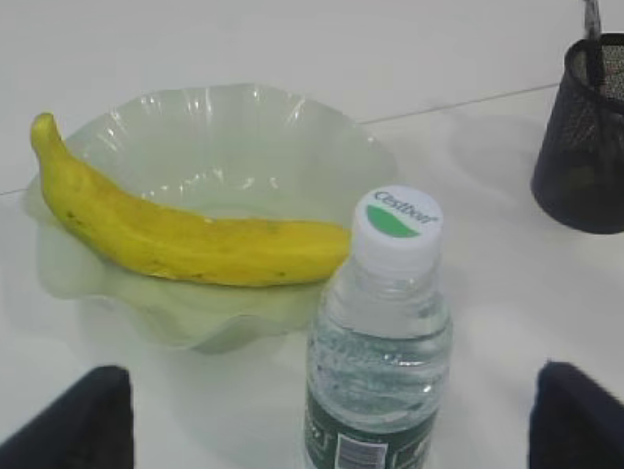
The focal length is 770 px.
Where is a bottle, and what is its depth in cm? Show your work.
Location: (378, 343)
Opposite edges: (308, 344), (449, 357)
Apparent size = √((449 - 308)² + (357 - 344)²) = 142 px
Real size ≈ 5.7 cm
Depth = focal length × real size / apparent size = 770 × 5.7 / 142 = 30.9 cm
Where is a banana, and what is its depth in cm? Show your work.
Location: (154, 240)
Opposite edges: (42, 173), (316, 279)
Apparent size = √((316 - 42)² + (279 - 173)²) = 294 px
Real size ≈ 16.7 cm
Depth = focal length × real size / apparent size = 770 × 16.7 / 294 = 43.7 cm
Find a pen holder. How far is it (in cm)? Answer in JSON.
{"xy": [612, 137], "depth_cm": 47.2}
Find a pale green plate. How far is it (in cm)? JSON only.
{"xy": [245, 150], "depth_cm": 53.4}
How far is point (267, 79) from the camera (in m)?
0.642
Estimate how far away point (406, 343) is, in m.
0.294
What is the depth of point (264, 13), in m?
0.720
